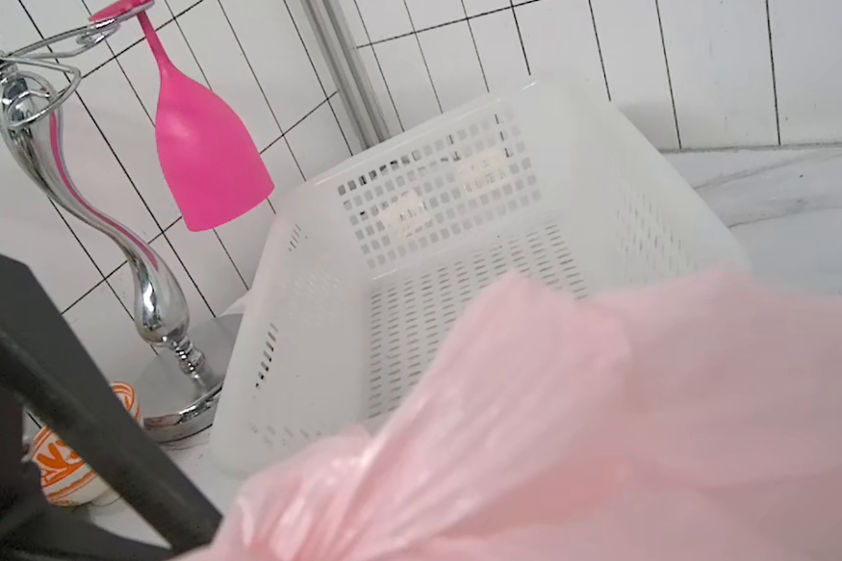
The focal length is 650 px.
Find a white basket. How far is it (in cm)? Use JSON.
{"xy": [530, 186], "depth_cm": 57.3}
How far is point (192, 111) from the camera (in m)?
0.514
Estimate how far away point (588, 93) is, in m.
0.470
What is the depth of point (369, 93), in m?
0.867
